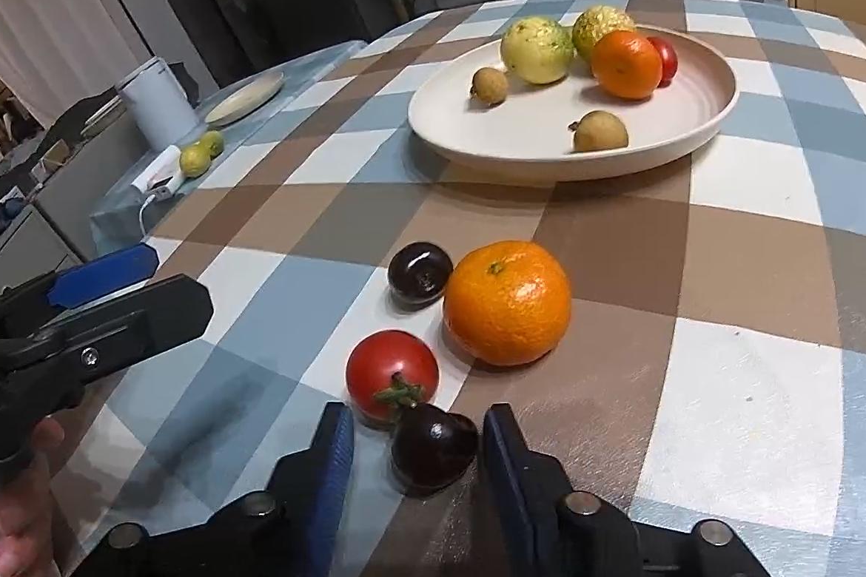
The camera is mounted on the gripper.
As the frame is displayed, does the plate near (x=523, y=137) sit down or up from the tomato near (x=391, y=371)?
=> up
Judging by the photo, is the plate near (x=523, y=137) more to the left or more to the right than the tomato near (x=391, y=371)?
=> right
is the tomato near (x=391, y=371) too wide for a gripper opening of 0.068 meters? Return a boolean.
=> false
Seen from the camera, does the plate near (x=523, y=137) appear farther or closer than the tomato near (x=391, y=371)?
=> farther
